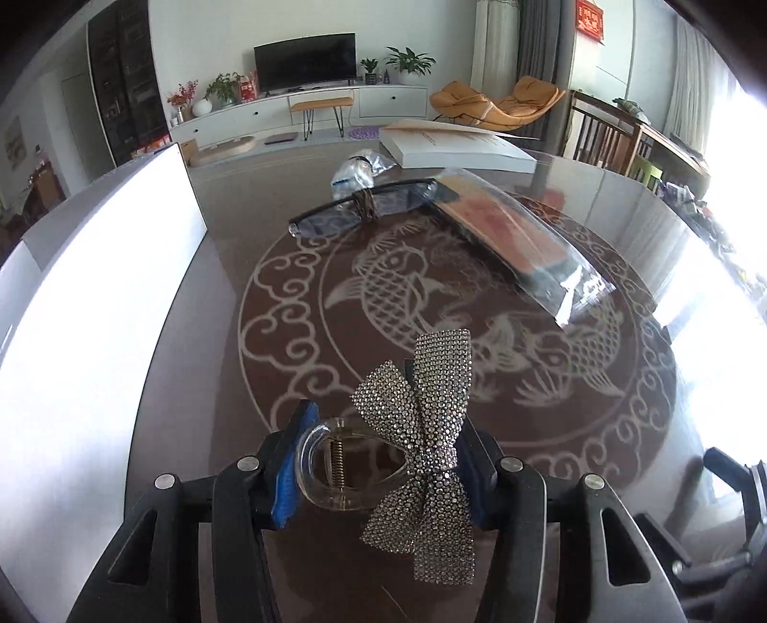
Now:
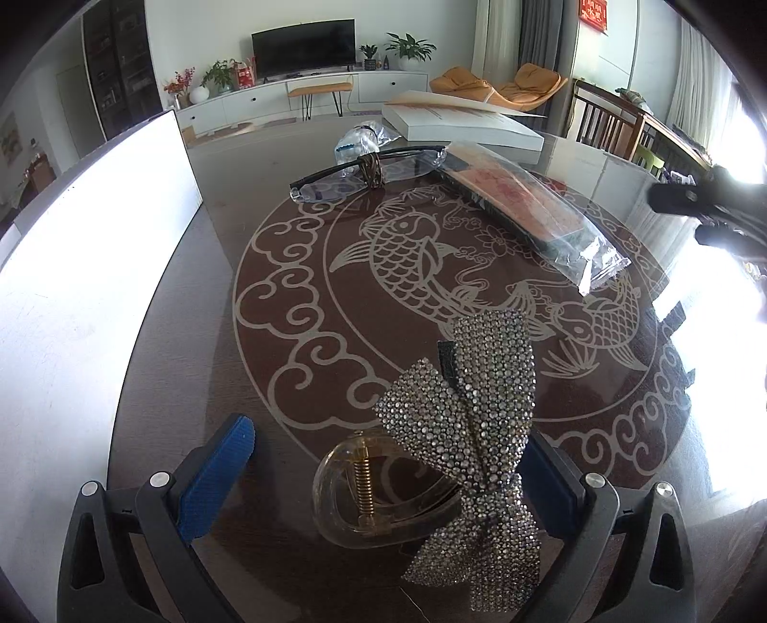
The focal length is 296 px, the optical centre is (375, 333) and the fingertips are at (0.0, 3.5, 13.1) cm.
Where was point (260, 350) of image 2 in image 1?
[263, 380]
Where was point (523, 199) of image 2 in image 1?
[508, 230]
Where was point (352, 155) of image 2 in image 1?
[347, 189]
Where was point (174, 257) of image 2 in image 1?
[182, 286]
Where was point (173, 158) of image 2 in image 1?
[179, 194]
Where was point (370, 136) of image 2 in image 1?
[364, 169]
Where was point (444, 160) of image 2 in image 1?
[435, 192]
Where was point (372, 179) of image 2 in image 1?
[366, 214]
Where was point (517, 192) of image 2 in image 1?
[503, 223]
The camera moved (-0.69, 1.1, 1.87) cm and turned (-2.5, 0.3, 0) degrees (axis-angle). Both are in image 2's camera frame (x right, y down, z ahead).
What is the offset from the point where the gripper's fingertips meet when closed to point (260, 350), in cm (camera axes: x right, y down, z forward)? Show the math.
Match in image 1: (263, 380)
Lens distortion: too large to triangulate
Depth by eye: about 13.7 cm
Right of the camera: about -5.6 cm
Down from the camera: about 0.8 cm
From the fingertips = (right, down, depth) - fingertips = (-5.6, 0.8, 13.7) - (0.0, 3.5, 13.1) = (-5.6, -2.7, 0.6) cm
Between the fingers? no
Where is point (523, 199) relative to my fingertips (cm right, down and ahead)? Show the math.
Match in image 1: (508, 230)
Lens distortion: too large to triangulate
Depth by eye: about 19.7 cm
Right of the camera: about 11.8 cm
Down from the camera: about -10.7 cm
From the fingertips = (right, down, depth) - fingertips = (11.8, -10.7, 19.7) - (0.0, 3.5, 13.1) = (11.8, -14.2, 6.6) cm
Between the fingers? no
